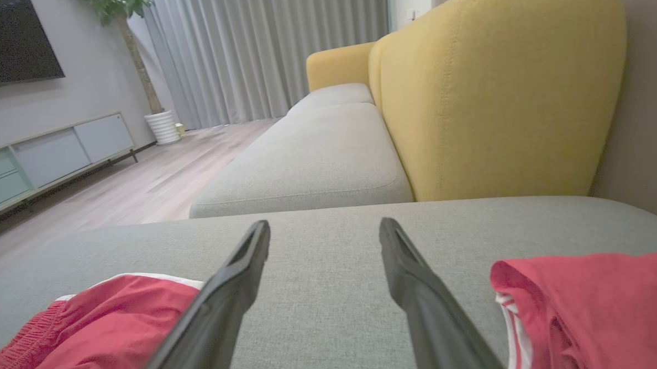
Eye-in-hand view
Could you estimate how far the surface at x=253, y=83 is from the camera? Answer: Depth: 373.1 cm.
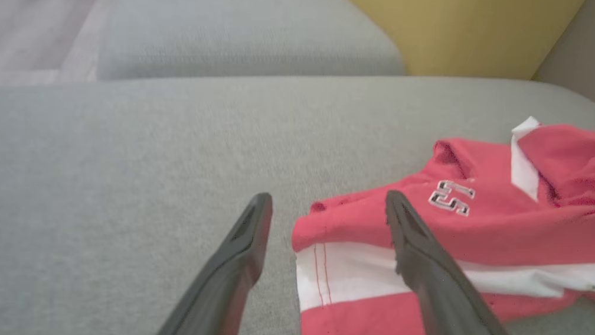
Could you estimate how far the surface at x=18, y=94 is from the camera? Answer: Depth: 28.4 cm.
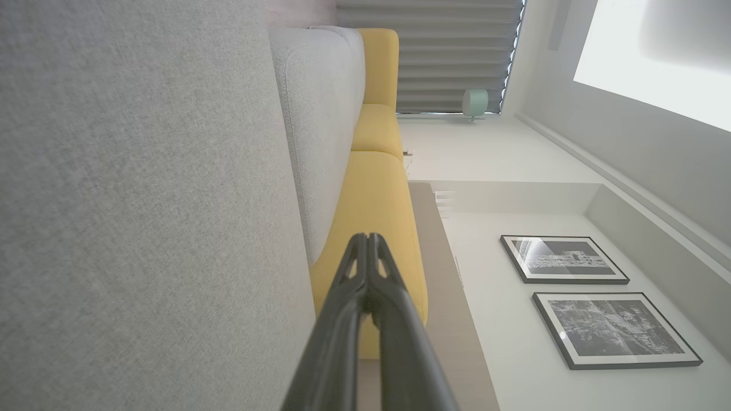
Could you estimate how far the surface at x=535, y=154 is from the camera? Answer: Depth: 249.6 cm.
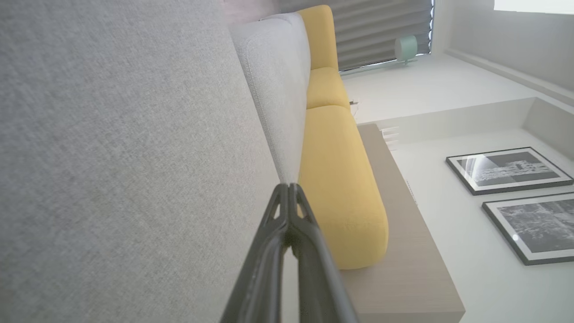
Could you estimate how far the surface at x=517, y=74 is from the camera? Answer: Depth: 198.8 cm.
